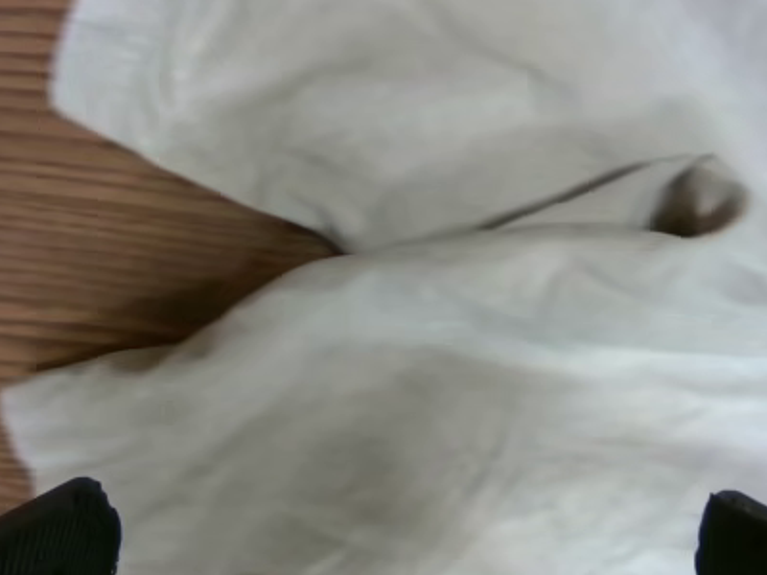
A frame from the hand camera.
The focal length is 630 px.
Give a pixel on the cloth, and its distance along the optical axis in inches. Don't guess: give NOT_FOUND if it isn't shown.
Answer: (520, 388), 9 inches
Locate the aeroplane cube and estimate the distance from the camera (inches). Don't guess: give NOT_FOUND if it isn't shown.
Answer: NOT_FOUND
